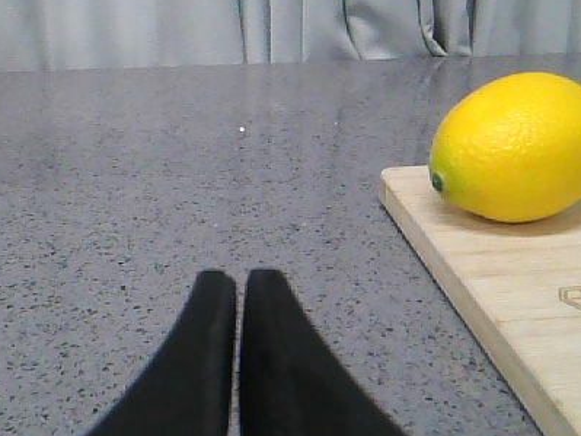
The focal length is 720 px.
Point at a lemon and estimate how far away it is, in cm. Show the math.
Position in the image: (523, 146)
Opposite edges: (468, 95), (575, 202)
Apparent size = sqrt((575 - 468)**2 + (202 - 95)**2) = 151 px
Physical size ~ 6.5 cm
Depth = focal length * physical size / apparent size = 720 * 6.5 / 151 = 31.0 cm
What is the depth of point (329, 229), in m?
0.374
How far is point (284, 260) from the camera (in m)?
0.344
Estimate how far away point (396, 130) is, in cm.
52.3
